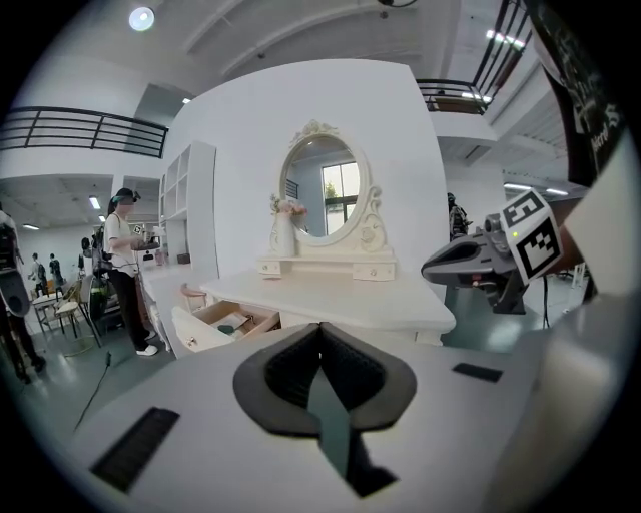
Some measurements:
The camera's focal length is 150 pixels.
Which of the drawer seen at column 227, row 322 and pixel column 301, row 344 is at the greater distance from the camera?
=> the drawer seen at column 227, row 322
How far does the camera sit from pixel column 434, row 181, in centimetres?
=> 58.4 cm
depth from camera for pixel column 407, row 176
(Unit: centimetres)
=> 62.9 cm
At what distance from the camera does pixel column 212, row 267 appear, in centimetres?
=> 121.3 cm
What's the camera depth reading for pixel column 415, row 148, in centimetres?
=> 59.0 cm
